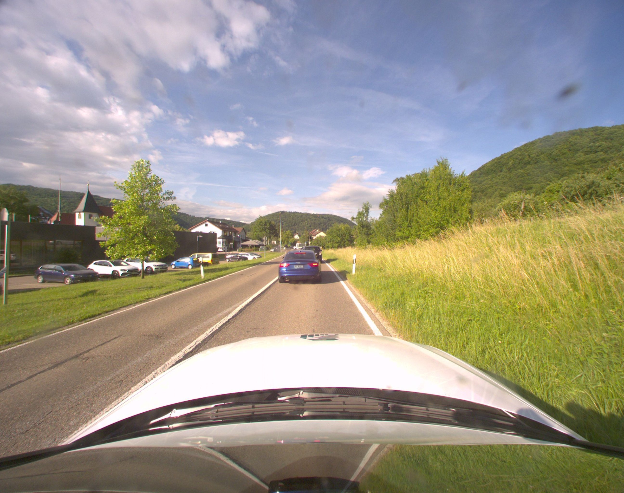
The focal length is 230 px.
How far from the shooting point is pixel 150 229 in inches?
625

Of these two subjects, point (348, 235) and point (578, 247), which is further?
point (348, 235)

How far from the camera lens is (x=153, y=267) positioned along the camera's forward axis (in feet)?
78.7

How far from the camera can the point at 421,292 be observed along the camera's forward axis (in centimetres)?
608

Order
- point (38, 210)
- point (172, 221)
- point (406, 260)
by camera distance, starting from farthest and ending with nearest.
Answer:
point (38, 210)
point (172, 221)
point (406, 260)

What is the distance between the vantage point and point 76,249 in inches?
1130

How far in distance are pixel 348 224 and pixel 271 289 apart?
60.9 metres

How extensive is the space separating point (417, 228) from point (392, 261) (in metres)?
5.46

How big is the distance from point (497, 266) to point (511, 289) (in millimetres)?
667

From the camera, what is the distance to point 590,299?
345 cm

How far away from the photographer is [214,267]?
72.2 ft

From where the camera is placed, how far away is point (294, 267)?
9175 millimetres

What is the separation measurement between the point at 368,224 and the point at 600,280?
27922 millimetres

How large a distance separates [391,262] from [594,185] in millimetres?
27165

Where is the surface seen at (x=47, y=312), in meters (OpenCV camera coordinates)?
(-7.77, 1.93, 6.75)

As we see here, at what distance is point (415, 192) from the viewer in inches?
809

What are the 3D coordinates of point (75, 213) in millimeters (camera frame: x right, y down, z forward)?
(-75517, -9785, 73169)

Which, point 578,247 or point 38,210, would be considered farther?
point 38,210

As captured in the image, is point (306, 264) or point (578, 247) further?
point (306, 264)

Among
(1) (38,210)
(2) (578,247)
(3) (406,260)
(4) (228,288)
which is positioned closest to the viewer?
(2) (578,247)

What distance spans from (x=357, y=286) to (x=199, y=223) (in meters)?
80.0

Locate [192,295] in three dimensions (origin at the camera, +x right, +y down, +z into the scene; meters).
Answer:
(-4.04, 1.62, 7.61)

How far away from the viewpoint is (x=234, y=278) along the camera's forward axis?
11.5 m
